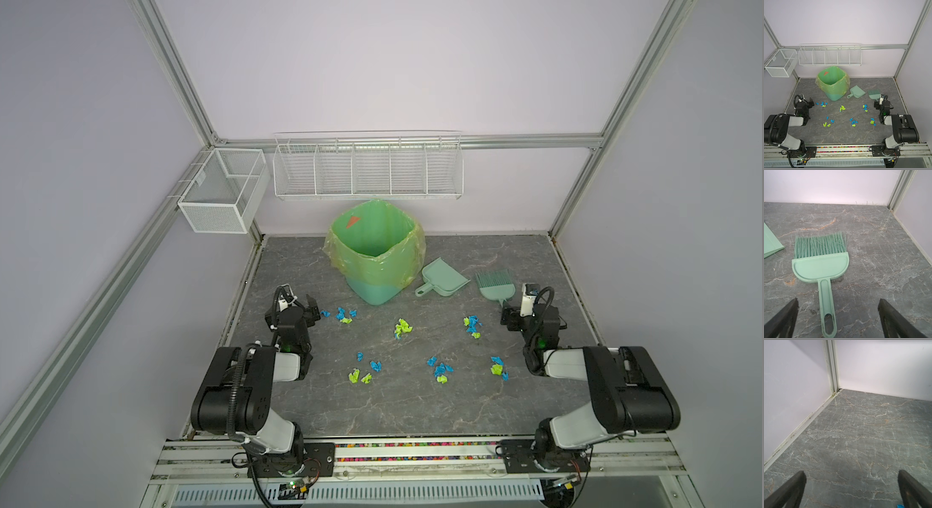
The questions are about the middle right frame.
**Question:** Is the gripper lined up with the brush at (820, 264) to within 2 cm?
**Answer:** No

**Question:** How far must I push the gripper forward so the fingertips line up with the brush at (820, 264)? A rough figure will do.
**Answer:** I'd say 10 cm.

